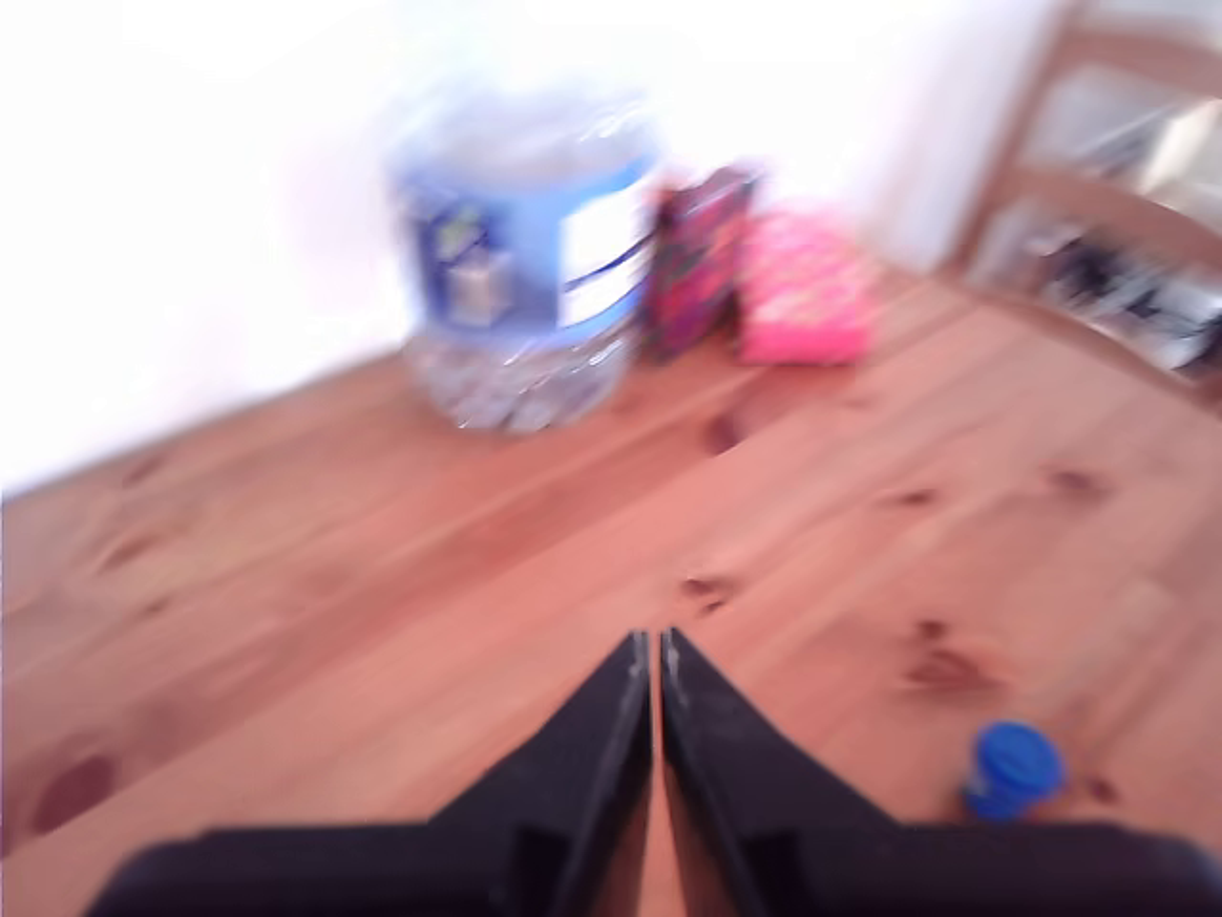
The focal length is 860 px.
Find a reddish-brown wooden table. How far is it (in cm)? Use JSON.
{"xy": [382, 612], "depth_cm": 46.8}
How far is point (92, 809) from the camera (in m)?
0.381
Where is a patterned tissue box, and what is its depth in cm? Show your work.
Position in the image: (697, 258)
Endpoints: (669, 358), (714, 170)
Apparent size = sqrt((714 - 669)^2 + (358 - 170)^2) = 193 px
Real size ≈ 13.5 cm
Distance = focal length * real size / apparent size = 860 * 13.5 / 193 = 60.2 cm
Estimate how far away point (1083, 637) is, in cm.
47.6
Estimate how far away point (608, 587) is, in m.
0.487
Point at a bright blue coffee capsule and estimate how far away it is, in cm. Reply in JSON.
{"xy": [1011, 768], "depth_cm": 36.8}
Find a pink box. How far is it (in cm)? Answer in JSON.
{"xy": [806, 291], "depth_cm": 66.5}
